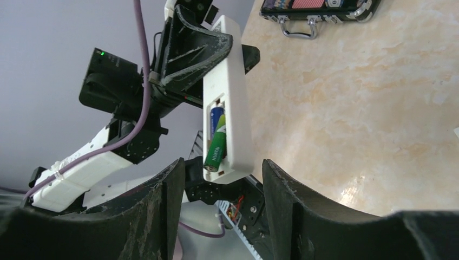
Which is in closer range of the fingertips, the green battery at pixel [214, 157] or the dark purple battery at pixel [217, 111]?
the green battery
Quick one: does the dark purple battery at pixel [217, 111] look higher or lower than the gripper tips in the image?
higher
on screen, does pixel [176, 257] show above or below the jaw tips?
below
